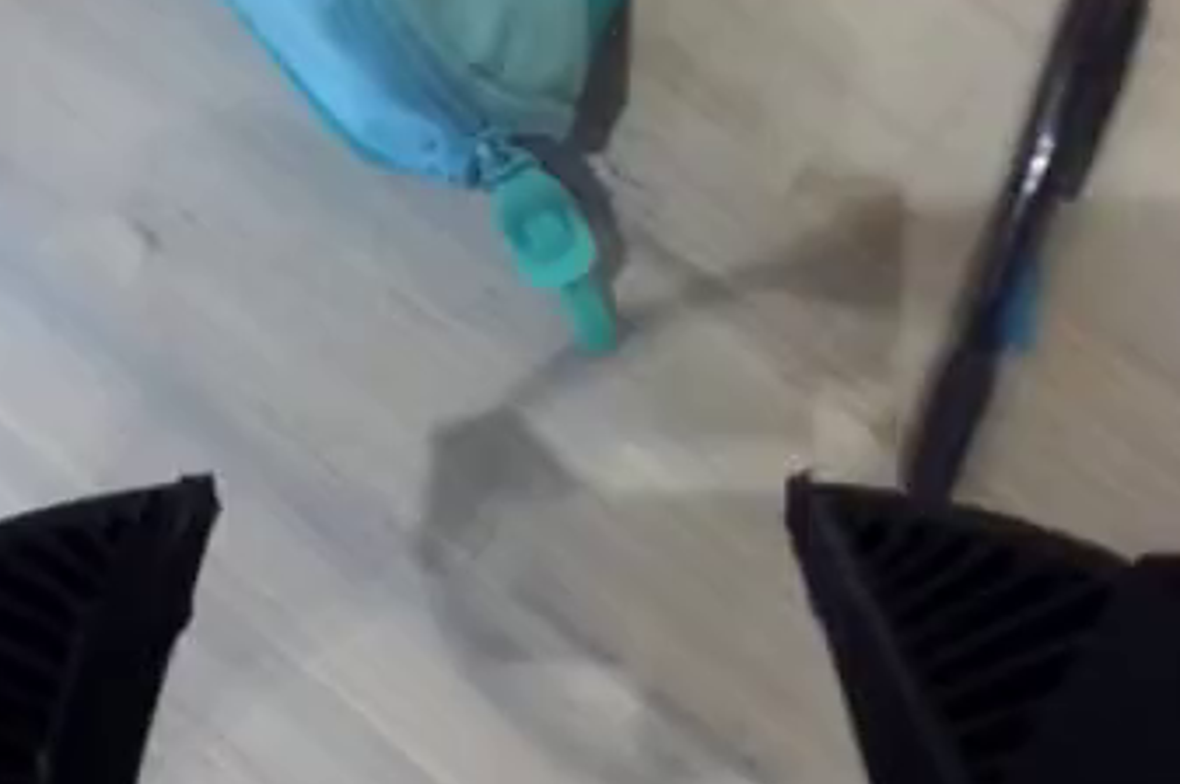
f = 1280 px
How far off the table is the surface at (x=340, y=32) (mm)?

The surface at (x=340, y=32) is 81 millimeters above the table.

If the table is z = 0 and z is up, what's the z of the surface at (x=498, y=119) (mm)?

The surface at (x=498, y=119) is 57 millimeters above the table.

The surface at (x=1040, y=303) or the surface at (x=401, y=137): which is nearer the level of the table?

The one that's lower is the surface at (x=1040, y=303).

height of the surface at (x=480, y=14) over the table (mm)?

The surface at (x=480, y=14) is 62 millimeters above the table.

